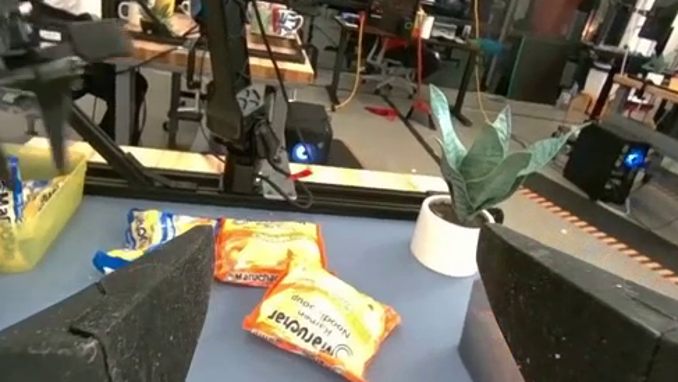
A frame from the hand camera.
**So how far away from us is the surface at (x=549, y=176) in this picture in m?**
The surface at (x=549, y=176) sits about 3.66m away.

**Is the surface at (x=629, y=201) farther from the camera than the surface at (x=418, y=94)? Yes or no?**
No

**I'd like the distance from the camera to the surface at (x=668, y=250). (in m)**
Close to 2.82m.

**What's the spatial distance between the surface at (x=629, y=201) and the surface at (x=578, y=46) in m?**
approx 2.13m

**Estimate the camera's range to the surface at (x=650, y=108). (in m)**
That's 3.64m.

